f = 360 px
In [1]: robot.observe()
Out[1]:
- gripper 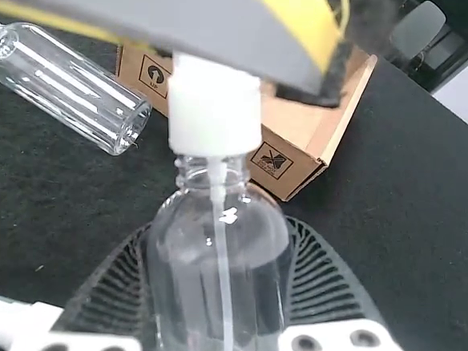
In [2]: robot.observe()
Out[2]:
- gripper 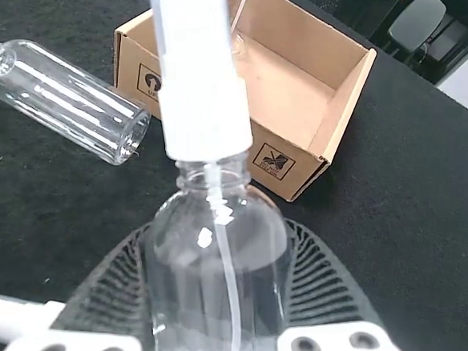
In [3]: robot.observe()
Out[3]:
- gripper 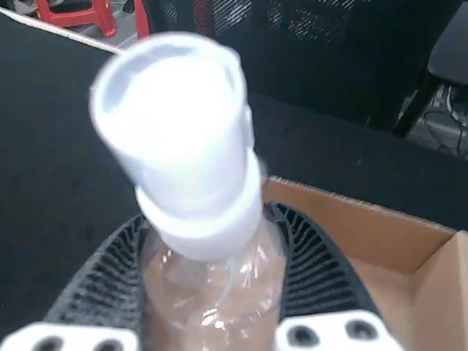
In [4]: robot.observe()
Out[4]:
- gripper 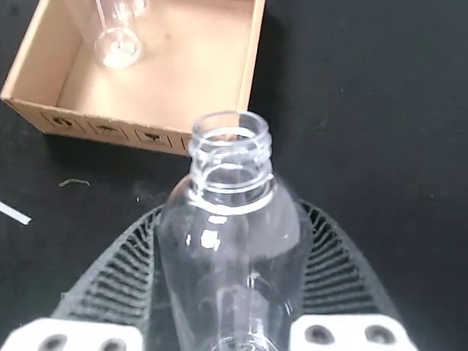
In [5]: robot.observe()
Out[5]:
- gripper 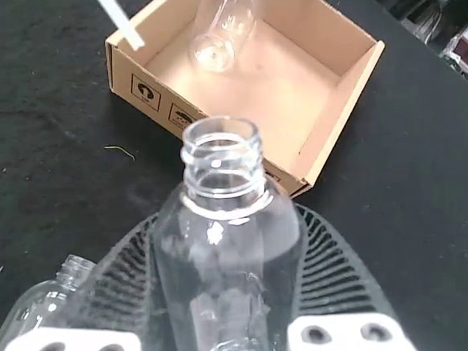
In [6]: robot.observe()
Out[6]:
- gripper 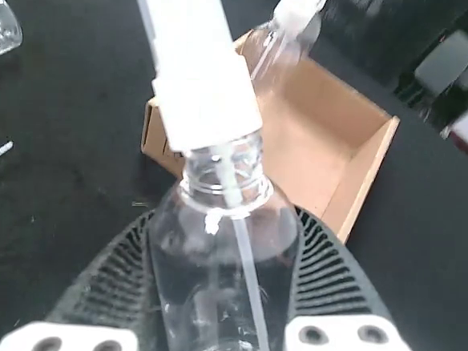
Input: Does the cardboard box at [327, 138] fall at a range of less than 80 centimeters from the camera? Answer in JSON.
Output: {"estimate": true}
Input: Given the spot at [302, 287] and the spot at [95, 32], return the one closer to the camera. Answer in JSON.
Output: {"estimate": "spot at [302, 287]"}
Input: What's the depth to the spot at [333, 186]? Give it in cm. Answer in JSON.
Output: {"estimate_cm": 32.3}
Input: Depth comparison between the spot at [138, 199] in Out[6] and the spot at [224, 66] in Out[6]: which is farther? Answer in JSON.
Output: {"estimate": "spot at [138, 199] in Out[6]"}
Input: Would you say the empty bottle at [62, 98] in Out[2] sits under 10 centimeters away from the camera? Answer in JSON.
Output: {"estimate": false}
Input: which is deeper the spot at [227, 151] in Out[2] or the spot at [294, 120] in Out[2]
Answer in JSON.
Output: {"estimate": "spot at [294, 120] in Out[2]"}
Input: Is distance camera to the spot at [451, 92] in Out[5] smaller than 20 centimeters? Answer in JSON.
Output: {"estimate": false}
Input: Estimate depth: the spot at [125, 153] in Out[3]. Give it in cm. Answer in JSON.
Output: {"estimate_cm": 6.2}
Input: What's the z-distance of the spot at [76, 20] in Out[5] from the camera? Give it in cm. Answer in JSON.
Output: {"estimate_cm": 28.1}
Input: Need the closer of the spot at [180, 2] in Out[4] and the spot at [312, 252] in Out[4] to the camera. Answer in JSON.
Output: {"estimate": "spot at [312, 252] in Out[4]"}
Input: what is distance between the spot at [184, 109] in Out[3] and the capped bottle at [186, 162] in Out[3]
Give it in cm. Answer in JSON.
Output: {"estimate_cm": 1.0}
